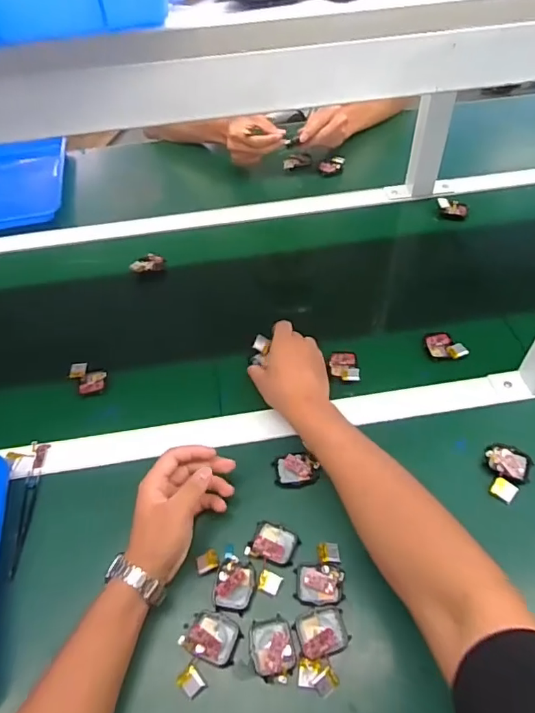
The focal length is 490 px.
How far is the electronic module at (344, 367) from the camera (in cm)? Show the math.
Edge pixels: (328, 367), (358, 367)
Real size across the line of sight ≈ 3.9 cm
Apparent size = 358 - 328 = 30 px
Distance = focal length · real size / apparent size = 490 · 3.9 / 30 = 63.7 cm
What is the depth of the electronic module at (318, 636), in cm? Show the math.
Edge pixels: (297, 638), (345, 627)
Real size across the line of sight ≈ 4.5 cm
Apparent size = √((345 - 297)² + (638 - 627)²) = 49 px
Distance = focal length · real size / apparent size = 490 · 4.5 / 49 = 45.0 cm
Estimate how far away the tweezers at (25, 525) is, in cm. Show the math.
Edge pixels: (32, 472), (14, 577)
Real size across the line of sight ≈ 11.8 cm
Apparent size = √((32 - 14)² + (577 - 472)²) = 107 px
Distance = focal length · real size / apparent size = 490 · 11.8 / 107 = 54.0 cm
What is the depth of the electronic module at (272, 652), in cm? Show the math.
Edge pixels: (272, 618), (272, 680)
Real size across the line of sight ≈ 5.6 cm
Apparent size = 680 - 618 = 62 px
Distance = focal length · real size / apparent size = 490 · 5.6 / 62 = 44.3 cm
